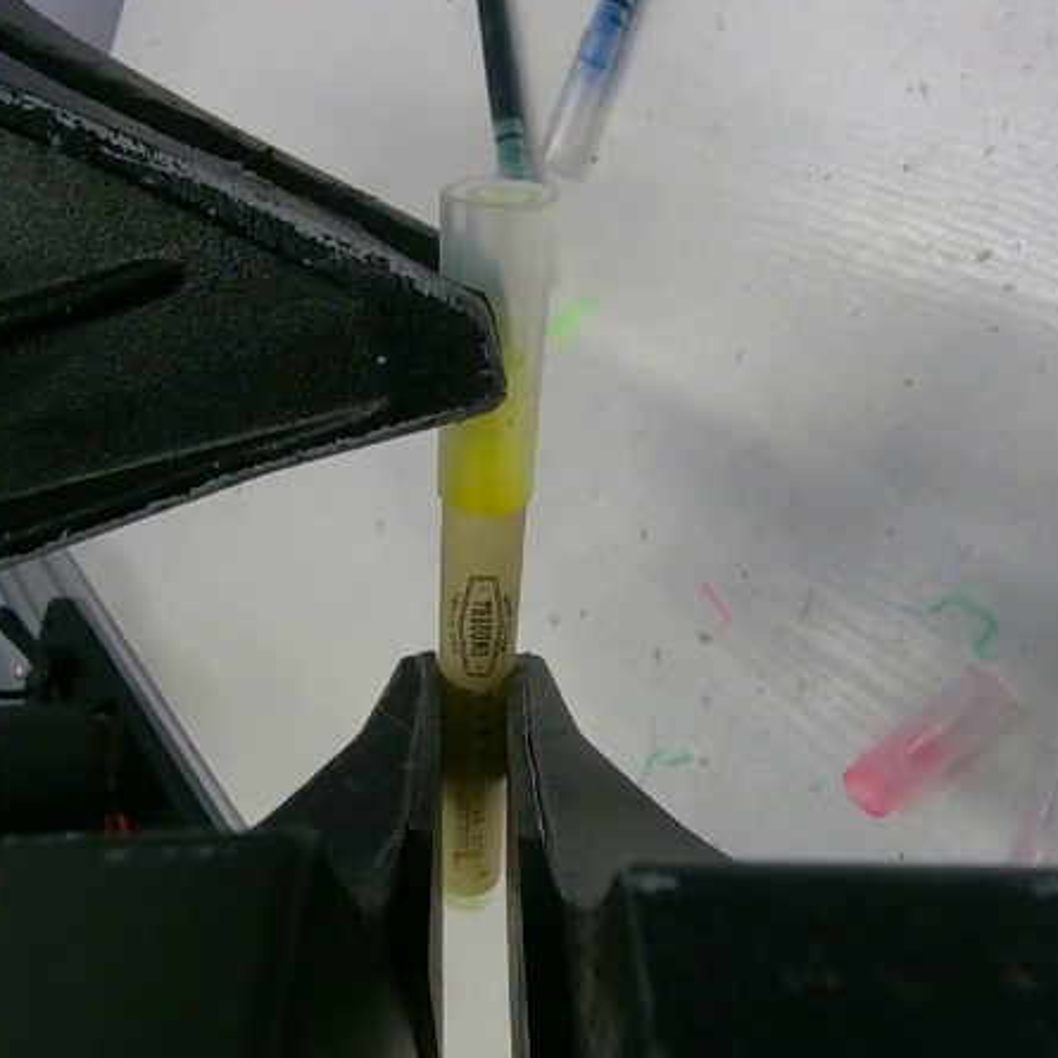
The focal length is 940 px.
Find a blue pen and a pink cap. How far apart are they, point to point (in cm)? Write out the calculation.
Blue pen: at (590, 82), depth ~ 28.0 cm
Pink cap: at (971, 712), depth ~ 19.8 cm
Offset in the image plane ~ 18.6 cm
Depth offset = 28.0 - 19.8 = 8.2 cm
Total distance = sqrt(offset in the image plane**2 + depth offset**2) = sqrt(18.6**2 + 8.2**2) = 20.3 cm
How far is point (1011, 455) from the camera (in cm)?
19.6
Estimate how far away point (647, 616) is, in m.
0.256
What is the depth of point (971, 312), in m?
0.204
